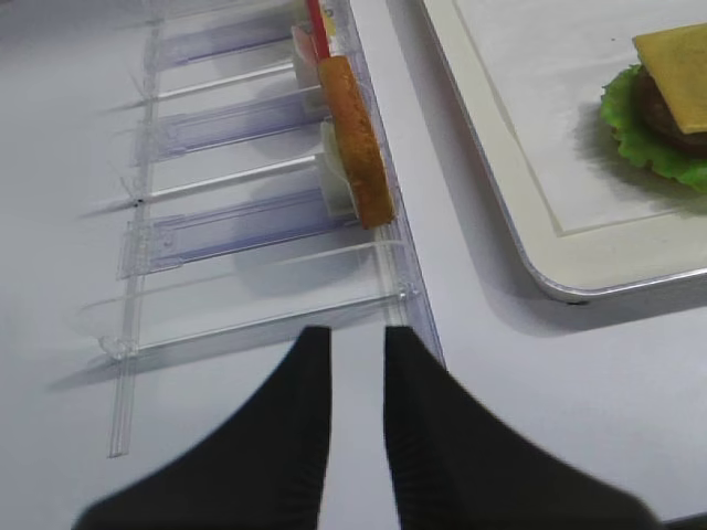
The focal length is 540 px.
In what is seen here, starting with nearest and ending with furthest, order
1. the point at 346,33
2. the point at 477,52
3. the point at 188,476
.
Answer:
the point at 188,476 < the point at 477,52 < the point at 346,33

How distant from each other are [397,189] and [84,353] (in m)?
0.218

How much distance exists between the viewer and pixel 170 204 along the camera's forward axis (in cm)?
38.2

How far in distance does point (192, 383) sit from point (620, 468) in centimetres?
22.1

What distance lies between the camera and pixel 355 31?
1.502ft

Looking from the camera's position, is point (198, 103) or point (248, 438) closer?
point (248, 438)

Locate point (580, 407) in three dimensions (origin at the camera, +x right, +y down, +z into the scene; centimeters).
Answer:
(11.1, 8.2, 26.7)

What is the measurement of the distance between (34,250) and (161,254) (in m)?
0.096

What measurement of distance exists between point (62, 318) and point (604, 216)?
0.338 metres

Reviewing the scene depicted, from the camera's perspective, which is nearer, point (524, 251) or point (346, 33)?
point (524, 251)

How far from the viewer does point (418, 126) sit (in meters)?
0.389

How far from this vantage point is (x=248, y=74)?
44.9cm

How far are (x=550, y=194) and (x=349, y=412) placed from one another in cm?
17.9

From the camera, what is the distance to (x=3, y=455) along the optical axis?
0.981 feet

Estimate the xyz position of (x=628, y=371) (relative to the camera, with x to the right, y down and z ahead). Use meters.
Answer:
(0.137, 0.066, 0.274)

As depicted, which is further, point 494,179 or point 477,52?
point 477,52

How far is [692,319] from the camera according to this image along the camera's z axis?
283 millimetres

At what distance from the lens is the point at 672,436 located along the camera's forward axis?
25.5cm

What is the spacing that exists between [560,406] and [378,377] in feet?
0.302

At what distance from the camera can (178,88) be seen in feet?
1.481

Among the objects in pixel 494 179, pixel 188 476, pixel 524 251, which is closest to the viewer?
pixel 188 476

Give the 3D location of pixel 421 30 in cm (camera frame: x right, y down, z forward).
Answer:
(5.5, -17.3, 44.8)

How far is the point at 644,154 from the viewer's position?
319 mm
